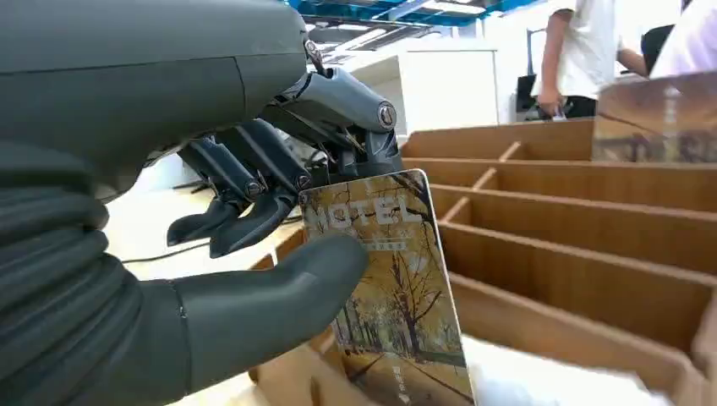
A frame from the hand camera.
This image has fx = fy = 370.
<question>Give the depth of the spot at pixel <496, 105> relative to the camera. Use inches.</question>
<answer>approximately 22.8 inches</answer>
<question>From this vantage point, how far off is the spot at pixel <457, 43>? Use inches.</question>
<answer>approximately 20.8 inches</answer>
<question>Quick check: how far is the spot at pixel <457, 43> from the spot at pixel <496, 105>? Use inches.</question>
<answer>approximately 4.7 inches</answer>
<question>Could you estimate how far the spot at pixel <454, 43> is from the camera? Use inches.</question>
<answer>approximately 20.7 inches</answer>
